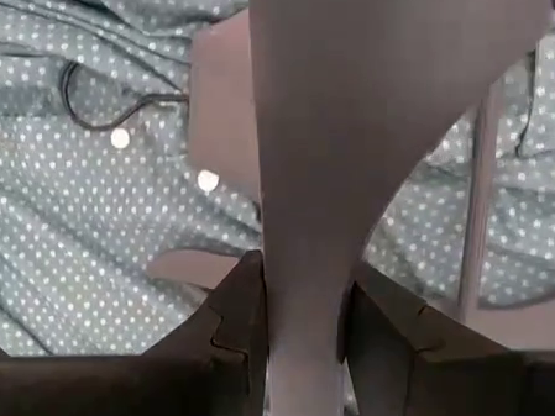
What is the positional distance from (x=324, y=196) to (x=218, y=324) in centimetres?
2.9

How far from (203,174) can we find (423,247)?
12.3 centimetres

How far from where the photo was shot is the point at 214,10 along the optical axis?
0.20m

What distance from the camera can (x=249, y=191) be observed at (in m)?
0.22

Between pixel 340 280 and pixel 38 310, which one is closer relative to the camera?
pixel 340 280

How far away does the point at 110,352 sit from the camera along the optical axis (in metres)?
0.25

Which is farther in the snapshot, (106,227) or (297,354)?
(106,227)

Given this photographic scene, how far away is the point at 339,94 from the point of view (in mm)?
66

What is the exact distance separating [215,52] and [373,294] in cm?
16.6

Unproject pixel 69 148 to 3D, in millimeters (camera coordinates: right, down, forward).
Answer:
(-120, -34, 228)

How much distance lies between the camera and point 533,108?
194 millimetres

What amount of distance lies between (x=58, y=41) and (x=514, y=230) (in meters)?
0.25

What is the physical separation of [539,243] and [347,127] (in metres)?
0.18

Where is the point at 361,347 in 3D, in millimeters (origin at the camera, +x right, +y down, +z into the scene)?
(17, 28, 81)

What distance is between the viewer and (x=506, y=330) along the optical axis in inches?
8.37

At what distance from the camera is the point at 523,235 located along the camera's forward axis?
20.4cm

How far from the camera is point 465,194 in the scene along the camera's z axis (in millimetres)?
201

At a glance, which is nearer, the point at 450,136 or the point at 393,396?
the point at 393,396

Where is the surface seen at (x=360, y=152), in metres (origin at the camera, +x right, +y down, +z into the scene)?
(0.014, -0.010, 0.070)

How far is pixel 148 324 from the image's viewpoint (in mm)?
237
